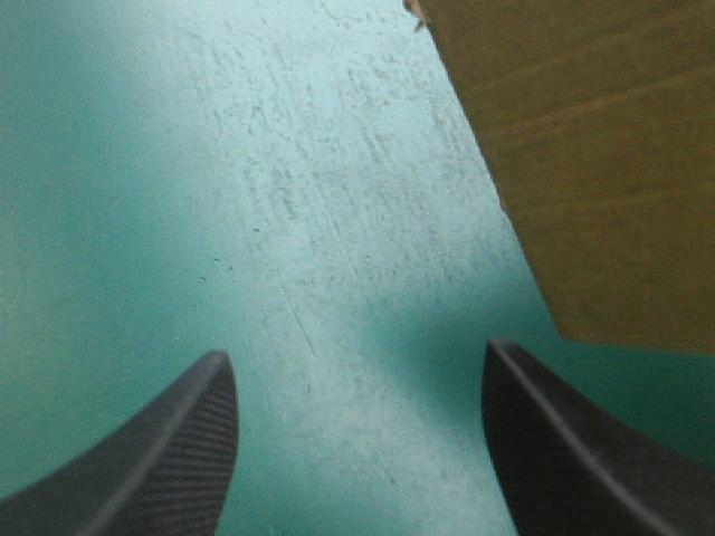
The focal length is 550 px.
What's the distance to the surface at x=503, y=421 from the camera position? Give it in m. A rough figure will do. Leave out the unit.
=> 0.11
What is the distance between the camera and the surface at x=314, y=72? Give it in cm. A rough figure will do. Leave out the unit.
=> 40
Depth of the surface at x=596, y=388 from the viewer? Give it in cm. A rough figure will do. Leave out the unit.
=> 30
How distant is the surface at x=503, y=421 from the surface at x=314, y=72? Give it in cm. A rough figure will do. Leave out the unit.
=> 34
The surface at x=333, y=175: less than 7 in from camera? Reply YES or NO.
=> NO
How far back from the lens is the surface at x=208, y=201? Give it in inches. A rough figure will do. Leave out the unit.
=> 14
